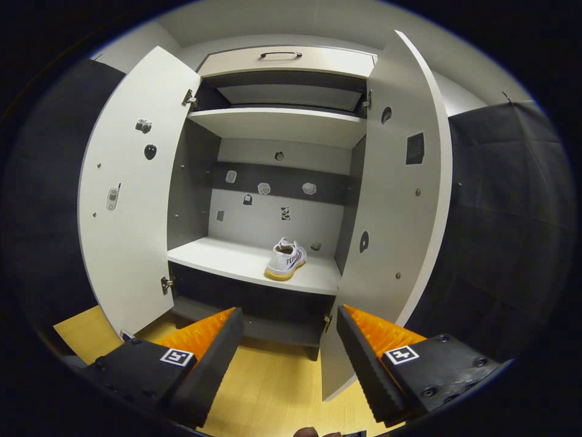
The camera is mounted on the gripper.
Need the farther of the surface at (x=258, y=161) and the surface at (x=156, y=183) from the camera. The surface at (x=258, y=161).
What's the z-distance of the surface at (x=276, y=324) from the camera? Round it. Approx. 48 centimeters.
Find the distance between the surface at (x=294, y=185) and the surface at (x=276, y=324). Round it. Approx. 52 centimeters.
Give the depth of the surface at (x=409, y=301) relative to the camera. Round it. Approx. 14 centimeters.
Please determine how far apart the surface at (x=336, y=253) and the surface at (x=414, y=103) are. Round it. Approx. 58 centimeters.
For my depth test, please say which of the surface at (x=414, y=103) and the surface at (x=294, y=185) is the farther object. The surface at (x=294, y=185).
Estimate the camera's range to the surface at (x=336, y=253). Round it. Approx. 66 centimeters.
